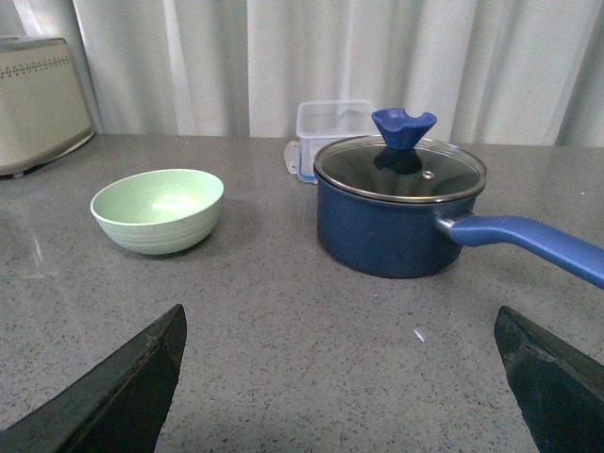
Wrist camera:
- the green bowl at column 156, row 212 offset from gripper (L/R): 18.3 centimetres left.
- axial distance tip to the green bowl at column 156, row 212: 32.0 centimetres.
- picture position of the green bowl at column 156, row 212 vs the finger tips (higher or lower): Higher.
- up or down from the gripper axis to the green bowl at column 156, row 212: Down.
